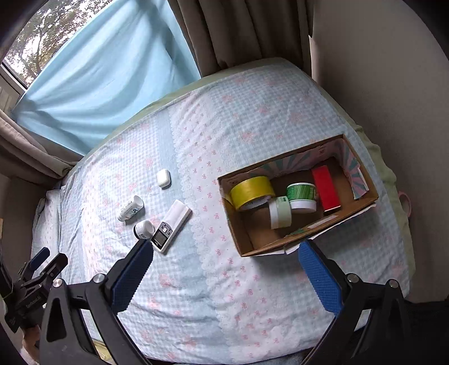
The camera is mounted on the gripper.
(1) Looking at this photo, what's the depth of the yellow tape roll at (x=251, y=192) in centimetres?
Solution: about 34.4 cm
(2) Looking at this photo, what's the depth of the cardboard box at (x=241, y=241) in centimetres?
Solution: about 34.0 cm
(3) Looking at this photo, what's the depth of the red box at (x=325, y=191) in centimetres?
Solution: about 34.5 cm
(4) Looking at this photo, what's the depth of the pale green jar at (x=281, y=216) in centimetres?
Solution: about 34.0 cm
